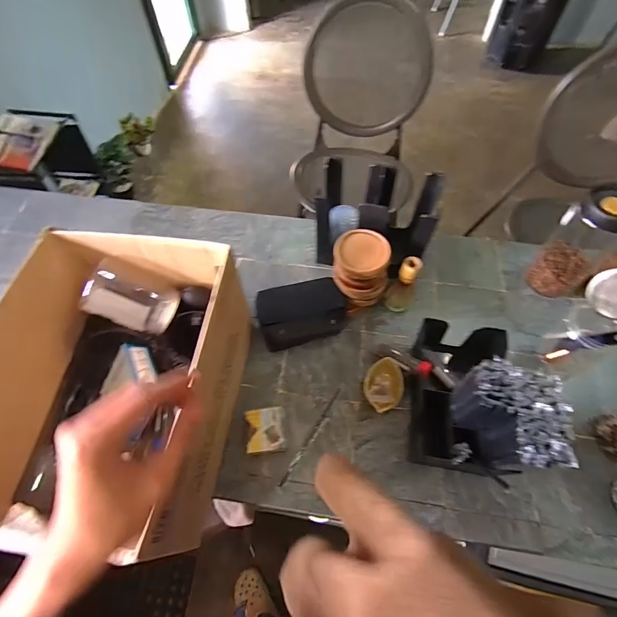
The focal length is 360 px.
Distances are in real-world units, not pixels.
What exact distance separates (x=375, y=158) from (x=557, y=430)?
132.3cm

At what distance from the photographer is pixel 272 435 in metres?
0.625

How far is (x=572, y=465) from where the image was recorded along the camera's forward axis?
1.388 ft

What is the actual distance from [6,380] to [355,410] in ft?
1.785

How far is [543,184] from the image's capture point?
1.311m

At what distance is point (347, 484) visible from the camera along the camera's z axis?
0.319 m

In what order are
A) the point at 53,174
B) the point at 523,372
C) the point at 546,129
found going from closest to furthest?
the point at 523,372 < the point at 546,129 < the point at 53,174

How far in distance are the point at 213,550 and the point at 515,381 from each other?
144.8 cm

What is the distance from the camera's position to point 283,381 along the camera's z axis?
2.315 ft

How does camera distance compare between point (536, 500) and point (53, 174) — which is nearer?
point (536, 500)

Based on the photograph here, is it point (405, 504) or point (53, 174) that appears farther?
point (53, 174)

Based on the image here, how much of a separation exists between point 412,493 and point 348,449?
12.5 centimetres

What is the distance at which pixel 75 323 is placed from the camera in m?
0.619

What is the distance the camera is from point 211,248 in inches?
21.62

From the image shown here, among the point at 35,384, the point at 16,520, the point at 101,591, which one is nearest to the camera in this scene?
the point at 16,520

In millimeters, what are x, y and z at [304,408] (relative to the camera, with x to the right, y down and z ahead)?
(-7, 183, 665)

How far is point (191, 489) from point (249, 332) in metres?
0.312

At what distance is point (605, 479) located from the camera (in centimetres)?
61.5

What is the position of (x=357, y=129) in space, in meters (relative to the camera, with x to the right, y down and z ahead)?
(0.186, -0.679, 1.381)

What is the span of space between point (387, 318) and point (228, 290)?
0.386 m

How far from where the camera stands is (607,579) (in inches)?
31.69

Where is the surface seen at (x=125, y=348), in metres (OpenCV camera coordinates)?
(-0.304, 0.066, 0.607)

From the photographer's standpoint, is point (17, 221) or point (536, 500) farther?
point (17, 221)
